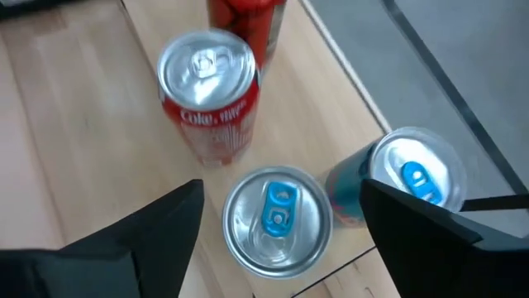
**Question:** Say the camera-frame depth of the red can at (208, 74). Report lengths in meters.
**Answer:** 0.152 m from the camera.

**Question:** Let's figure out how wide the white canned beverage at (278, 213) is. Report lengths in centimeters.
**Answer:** 5.3 cm, roughly.

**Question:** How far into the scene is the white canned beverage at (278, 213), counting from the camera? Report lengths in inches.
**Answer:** 5.0 in or so.

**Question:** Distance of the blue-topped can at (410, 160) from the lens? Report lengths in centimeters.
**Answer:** About 14.2 cm.

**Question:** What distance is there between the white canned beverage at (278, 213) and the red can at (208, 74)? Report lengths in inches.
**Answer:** Around 3.4 in.

